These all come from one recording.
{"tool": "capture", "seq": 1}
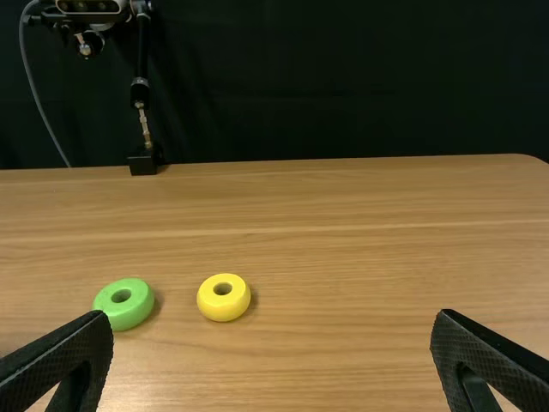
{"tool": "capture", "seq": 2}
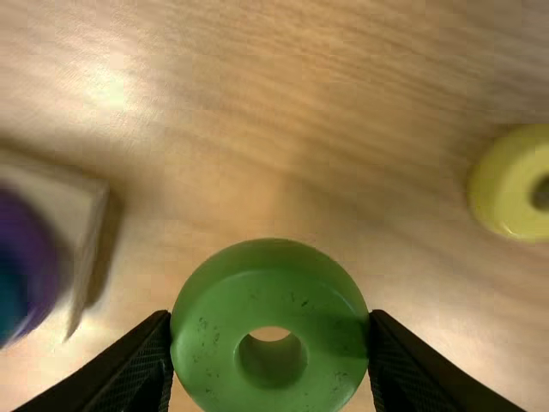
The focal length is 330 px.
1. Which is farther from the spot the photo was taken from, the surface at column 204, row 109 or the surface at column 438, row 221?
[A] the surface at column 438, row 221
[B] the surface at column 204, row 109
A
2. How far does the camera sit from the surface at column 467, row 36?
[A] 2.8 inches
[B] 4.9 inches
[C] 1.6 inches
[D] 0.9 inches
B
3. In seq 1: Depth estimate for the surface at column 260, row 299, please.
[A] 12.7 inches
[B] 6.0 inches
A
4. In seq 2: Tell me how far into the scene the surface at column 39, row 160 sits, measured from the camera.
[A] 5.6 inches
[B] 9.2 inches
A
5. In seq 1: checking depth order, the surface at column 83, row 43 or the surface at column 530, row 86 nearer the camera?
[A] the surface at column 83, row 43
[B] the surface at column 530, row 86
A
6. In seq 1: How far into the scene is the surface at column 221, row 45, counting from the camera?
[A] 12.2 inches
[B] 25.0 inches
B
